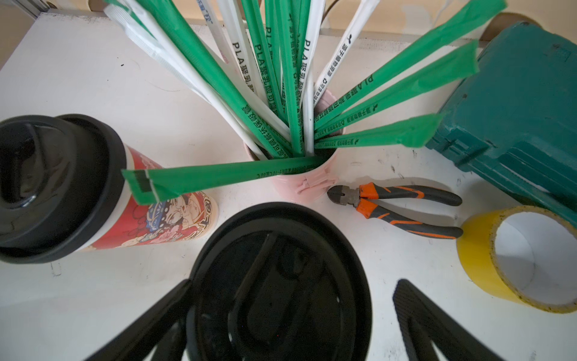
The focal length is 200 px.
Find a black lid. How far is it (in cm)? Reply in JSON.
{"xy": [63, 157], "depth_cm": 11.6}
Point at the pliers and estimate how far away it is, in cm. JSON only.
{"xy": [345, 196], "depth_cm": 26.2}
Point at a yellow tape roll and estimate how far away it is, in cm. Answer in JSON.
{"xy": [475, 243], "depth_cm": 21.7}
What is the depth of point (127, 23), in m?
0.12
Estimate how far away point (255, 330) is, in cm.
8.5
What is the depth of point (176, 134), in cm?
32.8
